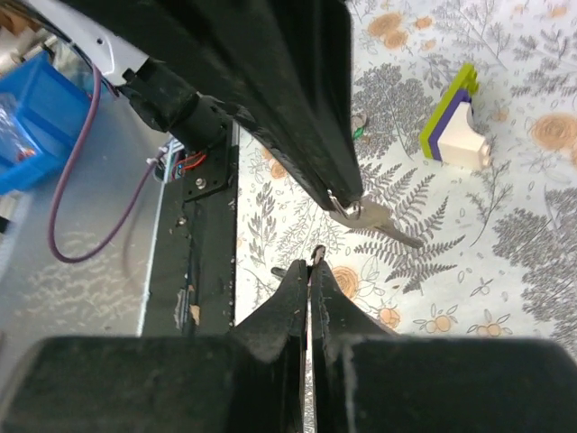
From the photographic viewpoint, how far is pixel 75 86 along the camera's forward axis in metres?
0.834

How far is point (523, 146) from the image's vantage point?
336mm

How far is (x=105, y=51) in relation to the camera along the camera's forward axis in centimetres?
41.5

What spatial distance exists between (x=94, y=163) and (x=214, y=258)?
0.388 meters

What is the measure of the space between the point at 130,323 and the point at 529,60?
518 mm

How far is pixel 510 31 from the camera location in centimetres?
40.6

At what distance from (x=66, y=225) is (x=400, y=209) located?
54.5 centimetres

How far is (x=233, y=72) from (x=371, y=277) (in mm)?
260

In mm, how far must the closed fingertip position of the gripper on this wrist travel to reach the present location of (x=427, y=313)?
199

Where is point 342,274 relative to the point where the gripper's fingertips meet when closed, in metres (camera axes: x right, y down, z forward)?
(0.042, 0.034, 0.214)

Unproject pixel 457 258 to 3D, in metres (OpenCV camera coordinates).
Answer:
(0.142, 0.035, 0.318)

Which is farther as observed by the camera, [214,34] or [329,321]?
[214,34]

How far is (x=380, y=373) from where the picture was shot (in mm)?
32

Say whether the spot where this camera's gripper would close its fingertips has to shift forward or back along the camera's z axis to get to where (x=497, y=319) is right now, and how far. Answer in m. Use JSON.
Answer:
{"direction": "forward", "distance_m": 0.132}

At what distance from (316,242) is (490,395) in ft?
1.198

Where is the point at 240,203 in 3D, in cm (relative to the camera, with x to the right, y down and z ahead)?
(-5.7, -1.6, 47.6)

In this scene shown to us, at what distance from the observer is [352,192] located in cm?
14.7

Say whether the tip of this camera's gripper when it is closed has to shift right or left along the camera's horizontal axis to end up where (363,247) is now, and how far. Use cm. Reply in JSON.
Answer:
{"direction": "right", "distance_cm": 6.3}

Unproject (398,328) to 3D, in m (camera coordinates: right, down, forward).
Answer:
(0.090, 0.092, 0.314)

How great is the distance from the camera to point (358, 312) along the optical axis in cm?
9.4

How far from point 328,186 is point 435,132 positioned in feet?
0.805

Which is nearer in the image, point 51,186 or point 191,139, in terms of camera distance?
point 191,139

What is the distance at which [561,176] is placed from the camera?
0.308m

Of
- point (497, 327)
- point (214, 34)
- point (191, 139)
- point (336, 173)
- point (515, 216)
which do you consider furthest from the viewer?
point (191, 139)

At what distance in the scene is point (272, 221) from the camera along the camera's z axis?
43.7 cm

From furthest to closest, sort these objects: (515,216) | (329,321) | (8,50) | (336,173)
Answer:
(8,50) > (515,216) > (336,173) > (329,321)

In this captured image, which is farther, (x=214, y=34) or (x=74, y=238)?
(x=74, y=238)
